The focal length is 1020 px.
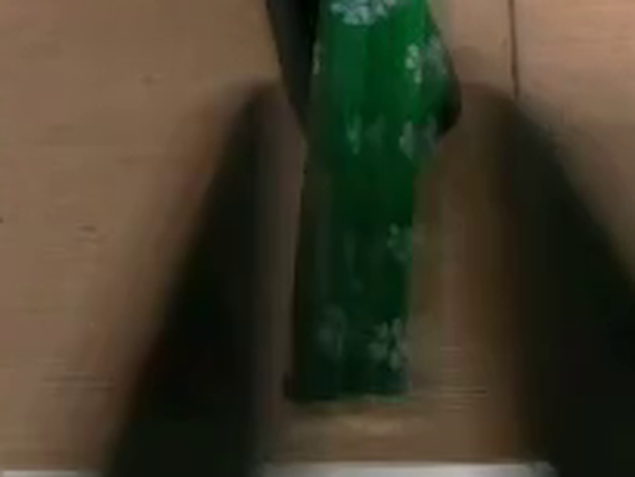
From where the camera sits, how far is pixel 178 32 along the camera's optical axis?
15.2 centimetres

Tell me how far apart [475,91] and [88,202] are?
0.194 feet

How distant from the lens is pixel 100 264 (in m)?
0.149

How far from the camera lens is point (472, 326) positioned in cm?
13.3

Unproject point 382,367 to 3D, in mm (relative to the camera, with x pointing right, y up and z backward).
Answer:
(8, -15, -122)

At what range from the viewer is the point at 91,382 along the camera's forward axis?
0.147 metres

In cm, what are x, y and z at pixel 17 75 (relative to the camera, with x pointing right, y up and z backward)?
(-4.5, 2.5, -15.1)

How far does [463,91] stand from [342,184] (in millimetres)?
32

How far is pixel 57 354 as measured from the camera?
14.7cm

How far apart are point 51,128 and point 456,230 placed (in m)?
0.062

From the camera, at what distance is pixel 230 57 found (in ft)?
0.497

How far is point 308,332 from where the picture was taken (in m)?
0.121

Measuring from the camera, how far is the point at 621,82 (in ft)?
0.501

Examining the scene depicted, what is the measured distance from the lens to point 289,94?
13.9cm

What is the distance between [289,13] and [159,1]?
25 mm

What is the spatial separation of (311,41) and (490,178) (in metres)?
0.030

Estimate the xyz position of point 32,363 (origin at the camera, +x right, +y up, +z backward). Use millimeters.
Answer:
(-41, -18, -147)
